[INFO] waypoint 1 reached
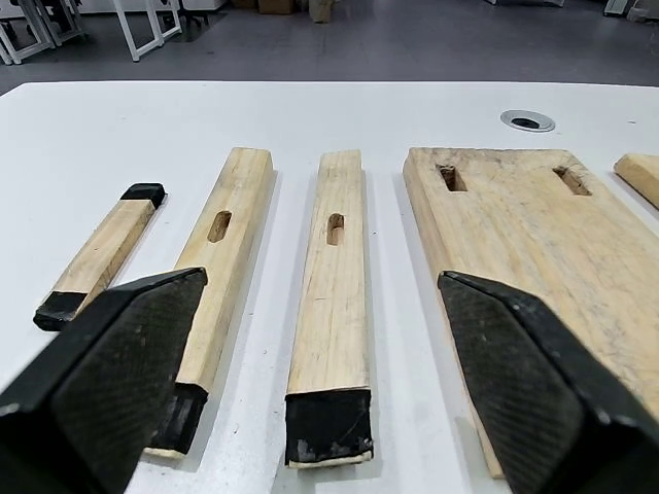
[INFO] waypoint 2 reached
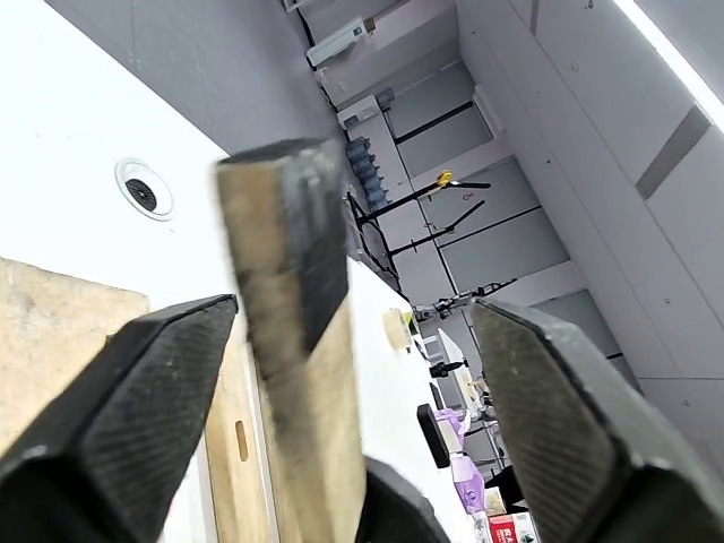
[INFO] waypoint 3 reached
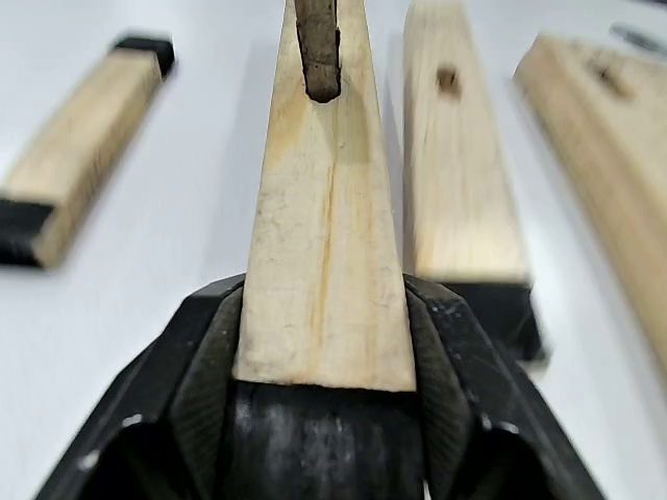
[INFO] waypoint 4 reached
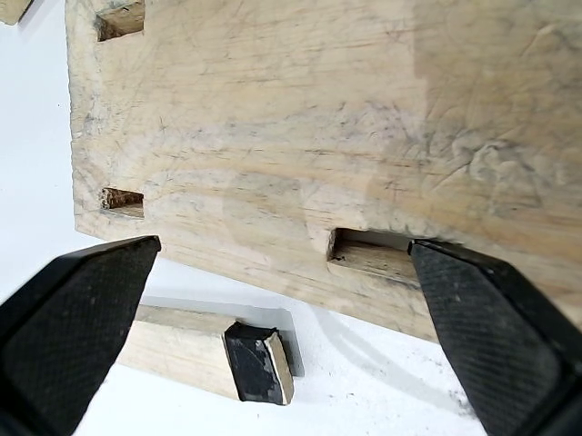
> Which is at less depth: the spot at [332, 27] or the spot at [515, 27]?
Closer: the spot at [515, 27]
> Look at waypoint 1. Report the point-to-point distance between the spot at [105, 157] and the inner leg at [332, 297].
roughly 280 millimeters
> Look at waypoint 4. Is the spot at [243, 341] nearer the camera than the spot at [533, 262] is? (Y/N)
N
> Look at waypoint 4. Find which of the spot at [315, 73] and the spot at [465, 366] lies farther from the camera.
The spot at [315, 73] is further.
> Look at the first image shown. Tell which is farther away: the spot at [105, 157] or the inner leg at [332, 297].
The spot at [105, 157] is the farther one.
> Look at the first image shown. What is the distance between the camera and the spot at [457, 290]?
Approximately 85 millimeters.
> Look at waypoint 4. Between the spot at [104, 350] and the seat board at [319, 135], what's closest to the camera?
The spot at [104, 350], I think.
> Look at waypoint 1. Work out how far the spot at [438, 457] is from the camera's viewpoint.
It's roughly 131 millimeters from the lens.
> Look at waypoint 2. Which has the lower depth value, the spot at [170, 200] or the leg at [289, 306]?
The nearer one is the leg at [289, 306].
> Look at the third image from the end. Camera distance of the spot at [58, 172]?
Roughly 229 millimeters from the viewpoint.
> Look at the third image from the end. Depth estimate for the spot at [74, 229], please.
226 millimeters, roughly.
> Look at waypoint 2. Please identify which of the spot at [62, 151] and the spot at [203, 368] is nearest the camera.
The spot at [203, 368] is closest.
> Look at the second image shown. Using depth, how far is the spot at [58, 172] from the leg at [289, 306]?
About 261 millimeters apart.
